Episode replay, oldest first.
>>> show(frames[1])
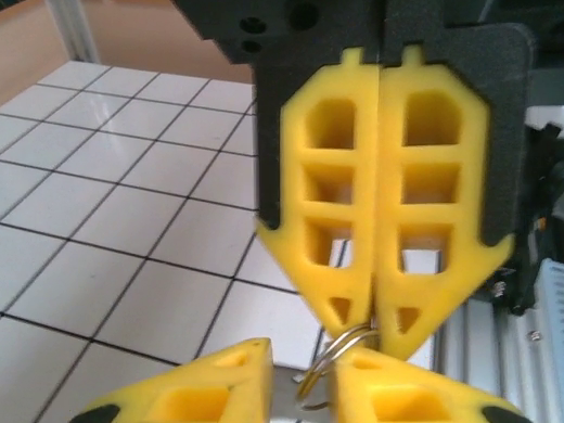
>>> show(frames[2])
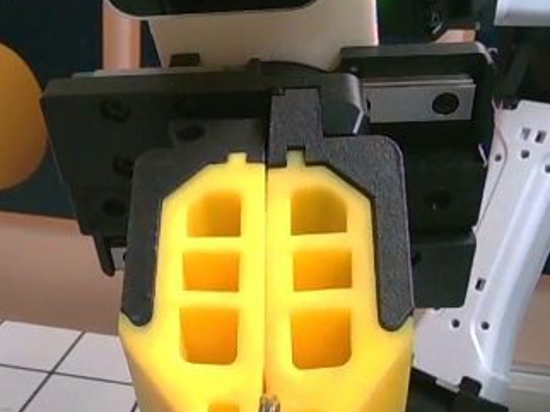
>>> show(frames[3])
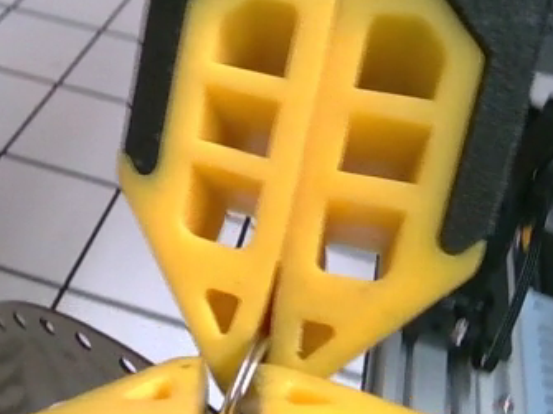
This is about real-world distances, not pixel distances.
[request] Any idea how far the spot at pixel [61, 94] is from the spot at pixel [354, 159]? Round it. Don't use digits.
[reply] fifty-one centimetres
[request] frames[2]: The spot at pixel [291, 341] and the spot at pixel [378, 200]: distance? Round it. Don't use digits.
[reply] three centimetres
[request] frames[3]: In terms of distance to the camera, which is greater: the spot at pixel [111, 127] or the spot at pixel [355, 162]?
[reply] the spot at pixel [111, 127]
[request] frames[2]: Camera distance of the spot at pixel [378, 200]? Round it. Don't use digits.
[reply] thirteen centimetres
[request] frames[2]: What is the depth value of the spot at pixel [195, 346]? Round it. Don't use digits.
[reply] twelve centimetres
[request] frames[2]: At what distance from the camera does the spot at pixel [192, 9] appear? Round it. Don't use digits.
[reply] fourteen centimetres
